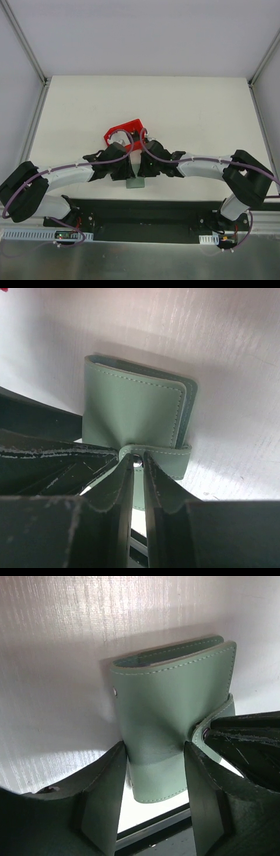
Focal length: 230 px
Q1. Tell me how far into the scene the closed green wallet @ (168,709) sits, measured from the camera. Answer in inches. Digits only.
A1. 5.0

Q2. Looking at this photo, what's the depth of point (79,790) (inches)? Digits only.
A2. 2.9

Q3. If I'm looking through this camera, how far away is point (260,768) (inches)? Digits only.
A3. 4.5

Q4. Given 3 inches, is point (188,587) nearer the camera than that? Yes or no?
A4. no

Q5. Distance of point (24,661) from the lens (inches)? Digits only.
A5. 4.2

Q6. what is distance of point (234,749) to the camera
Answer in inches. Digits only.
A6. 4.9

Q7. How far apart are the closed green wallet @ (168,709) and point (260,768) in real space, point to point (inches)? Digits only.
A7. 2.3

Q8. Need depth of point (156,606) from the camera. Answer in inches. Digits only.
A8. 4.7

